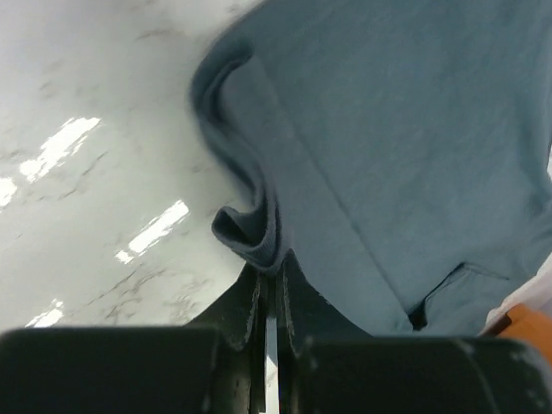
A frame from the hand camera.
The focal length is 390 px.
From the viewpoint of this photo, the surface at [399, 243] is 33 centimeters away.
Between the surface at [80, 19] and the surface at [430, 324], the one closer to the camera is the surface at [80, 19].
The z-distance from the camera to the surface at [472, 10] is 22 centimeters.
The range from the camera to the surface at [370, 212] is 29 centimeters.
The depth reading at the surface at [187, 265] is 24 centimeters.
